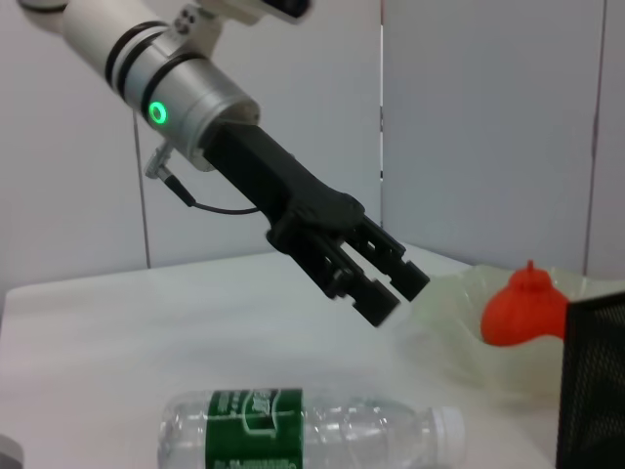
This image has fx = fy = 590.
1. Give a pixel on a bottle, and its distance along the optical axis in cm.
(304, 430), 34 centimeters
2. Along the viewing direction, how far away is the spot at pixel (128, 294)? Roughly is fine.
76 centimeters
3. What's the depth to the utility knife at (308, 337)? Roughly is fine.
I can't tell, because I don't see any utility knife.
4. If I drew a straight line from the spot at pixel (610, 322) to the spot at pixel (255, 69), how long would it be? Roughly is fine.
68 centimeters
